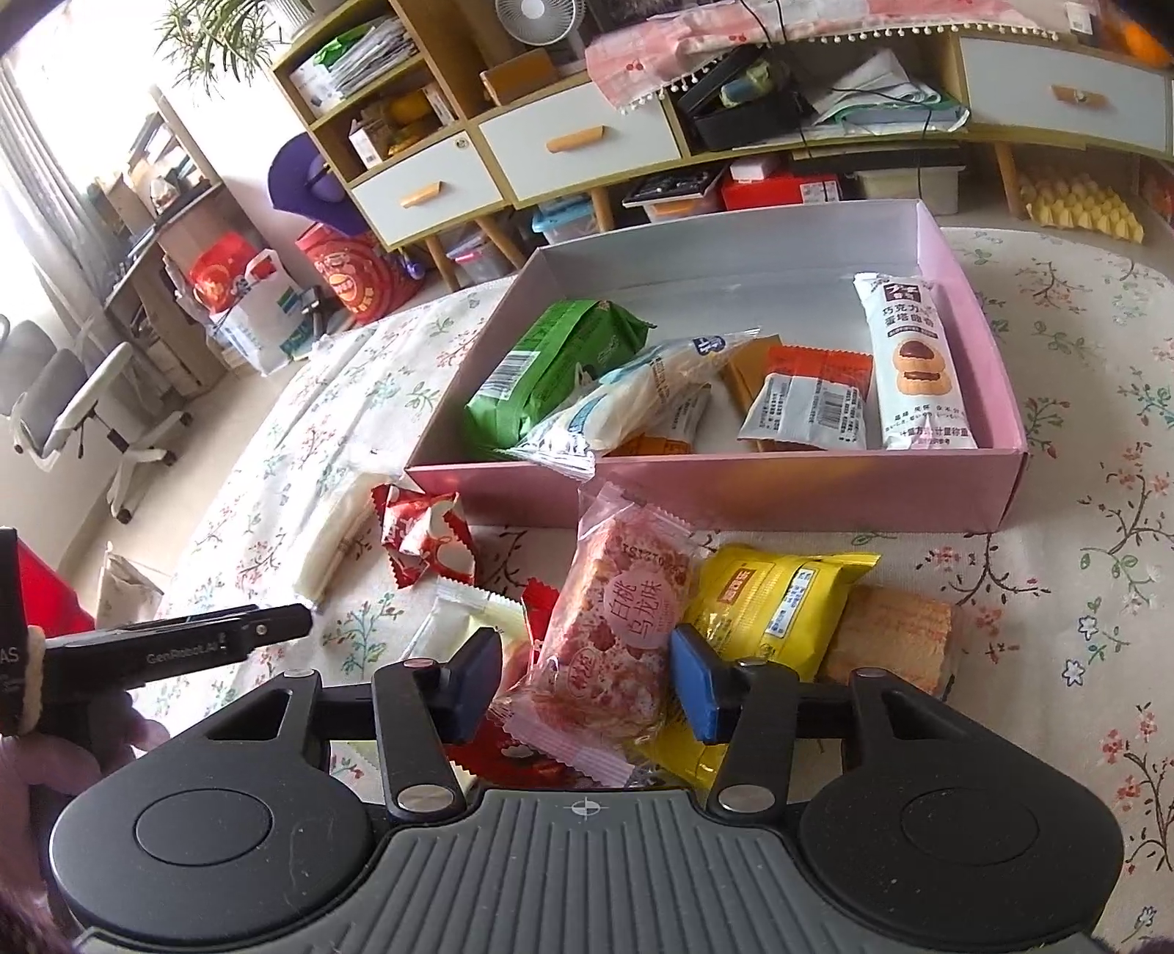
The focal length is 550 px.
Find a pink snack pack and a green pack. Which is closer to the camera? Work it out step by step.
Pink snack pack: pixel (624, 632), depth ~ 12.6 cm
Green pack: pixel (549, 368), depth ~ 24.6 cm
Compare the depths: 12.6 < 24.6
Closer: pink snack pack
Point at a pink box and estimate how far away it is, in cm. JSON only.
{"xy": [735, 499], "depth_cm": 19.3}
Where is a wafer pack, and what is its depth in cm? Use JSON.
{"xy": [894, 639], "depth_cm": 14.2}
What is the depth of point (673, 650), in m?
0.122
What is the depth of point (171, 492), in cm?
153.7
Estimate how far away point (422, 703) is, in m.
0.080
